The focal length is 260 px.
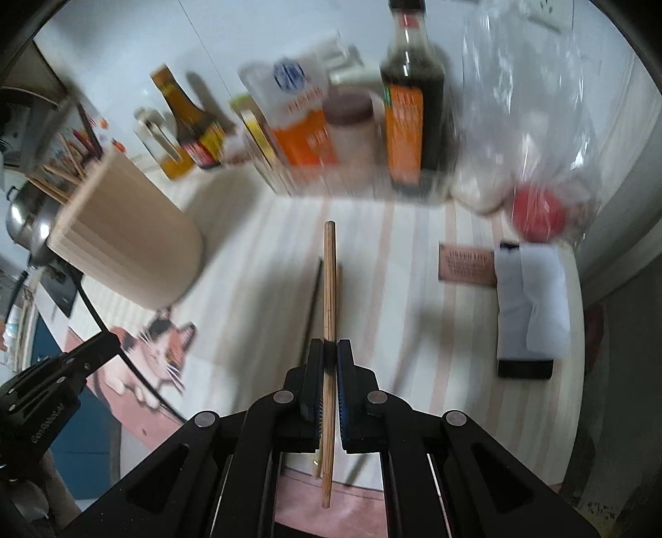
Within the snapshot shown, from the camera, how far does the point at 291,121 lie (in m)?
0.251

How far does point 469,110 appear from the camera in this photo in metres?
0.159

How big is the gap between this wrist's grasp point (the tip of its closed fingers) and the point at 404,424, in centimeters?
6.8

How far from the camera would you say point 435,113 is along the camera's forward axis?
187mm

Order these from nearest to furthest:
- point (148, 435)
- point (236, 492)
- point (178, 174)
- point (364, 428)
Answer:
1. point (236, 492)
2. point (364, 428)
3. point (148, 435)
4. point (178, 174)

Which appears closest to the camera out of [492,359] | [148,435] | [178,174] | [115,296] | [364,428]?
[364,428]

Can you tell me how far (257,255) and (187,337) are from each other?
14.2 cm

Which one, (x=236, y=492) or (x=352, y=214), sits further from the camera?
(x=352, y=214)

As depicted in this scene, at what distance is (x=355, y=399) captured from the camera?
78mm

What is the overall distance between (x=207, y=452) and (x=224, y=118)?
51.1 centimetres

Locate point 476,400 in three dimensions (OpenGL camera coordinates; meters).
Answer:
(0.139, -0.113, -0.195)

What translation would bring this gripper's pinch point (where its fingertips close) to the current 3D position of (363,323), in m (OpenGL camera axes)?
(0.032, -0.005, -0.122)

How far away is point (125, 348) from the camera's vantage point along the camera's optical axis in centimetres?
30.5

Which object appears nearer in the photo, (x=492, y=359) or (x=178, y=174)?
(x=492, y=359)

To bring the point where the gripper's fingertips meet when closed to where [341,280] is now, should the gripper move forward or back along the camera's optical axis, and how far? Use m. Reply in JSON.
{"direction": "forward", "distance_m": 0.146}

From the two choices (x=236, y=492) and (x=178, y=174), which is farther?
(x=178, y=174)

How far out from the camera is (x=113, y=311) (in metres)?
0.343

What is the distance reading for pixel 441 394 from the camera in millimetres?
206

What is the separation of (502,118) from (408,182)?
14.0 cm

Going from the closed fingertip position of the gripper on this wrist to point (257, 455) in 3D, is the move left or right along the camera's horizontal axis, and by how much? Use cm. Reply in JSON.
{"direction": "left", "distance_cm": 2.0}

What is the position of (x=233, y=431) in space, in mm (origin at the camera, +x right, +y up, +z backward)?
(-30, -47, -66)

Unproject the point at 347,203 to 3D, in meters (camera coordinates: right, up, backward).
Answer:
(0.022, 0.099, -0.317)

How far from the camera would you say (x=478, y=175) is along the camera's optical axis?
0.215 m

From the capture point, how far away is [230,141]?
15.17 inches

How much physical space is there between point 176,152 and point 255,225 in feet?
0.856

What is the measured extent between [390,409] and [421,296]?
194 mm

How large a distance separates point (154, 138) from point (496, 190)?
539 millimetres
